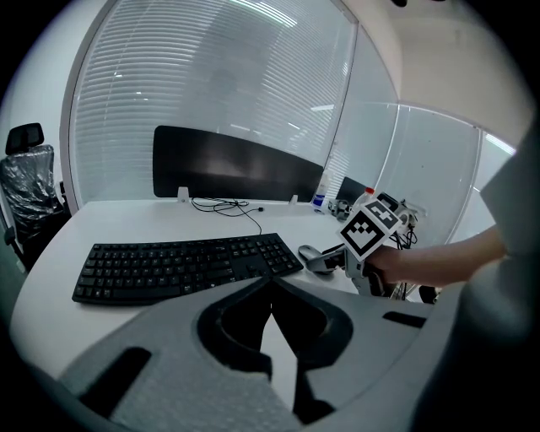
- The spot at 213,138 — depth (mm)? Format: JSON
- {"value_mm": 365}
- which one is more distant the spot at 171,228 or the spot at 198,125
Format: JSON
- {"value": "spot at 198,125"}
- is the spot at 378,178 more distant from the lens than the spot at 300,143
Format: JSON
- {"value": true}
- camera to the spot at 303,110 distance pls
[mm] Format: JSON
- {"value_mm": 498}
